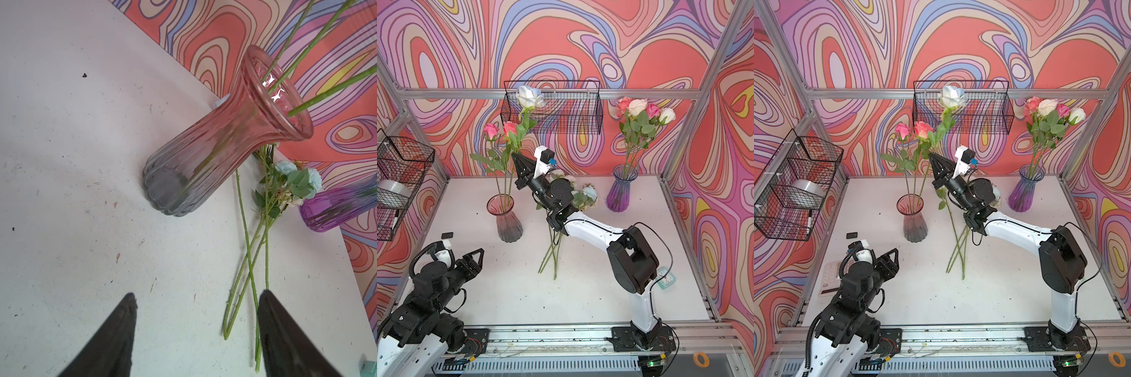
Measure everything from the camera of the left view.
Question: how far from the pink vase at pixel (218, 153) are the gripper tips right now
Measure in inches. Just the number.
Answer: 6.5

